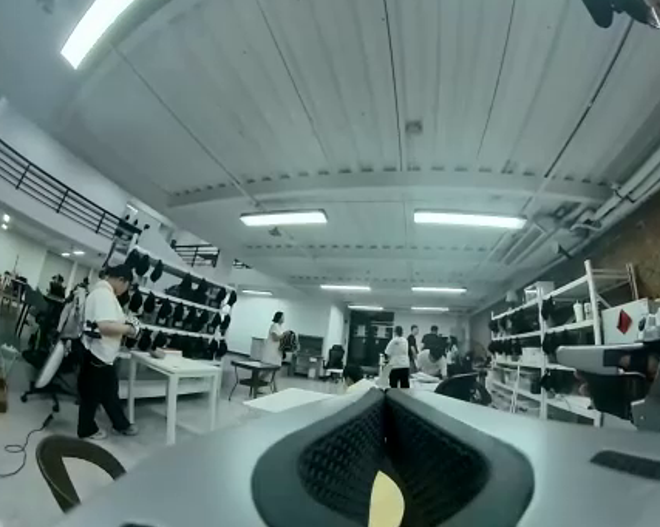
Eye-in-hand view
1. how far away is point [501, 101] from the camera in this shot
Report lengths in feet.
4.1ft
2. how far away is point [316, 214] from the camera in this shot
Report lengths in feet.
8.7ft
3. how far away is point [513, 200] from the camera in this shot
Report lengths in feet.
7.1ft
